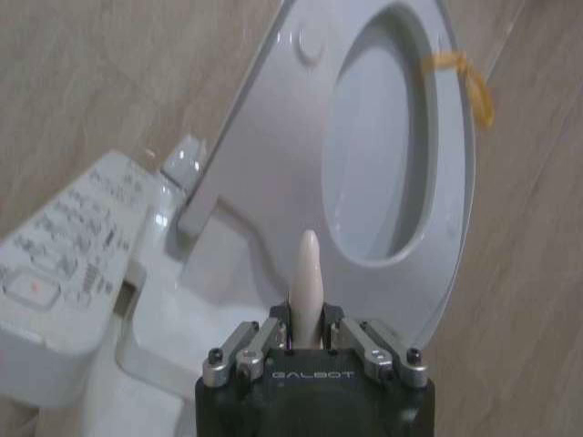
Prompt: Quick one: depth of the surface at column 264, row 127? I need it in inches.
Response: It's about 12.4 in away.

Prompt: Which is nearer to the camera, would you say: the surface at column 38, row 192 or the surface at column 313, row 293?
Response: Closer: the surface at column 313, row 293

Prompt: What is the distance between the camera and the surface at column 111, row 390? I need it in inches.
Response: 9.4 in or so.

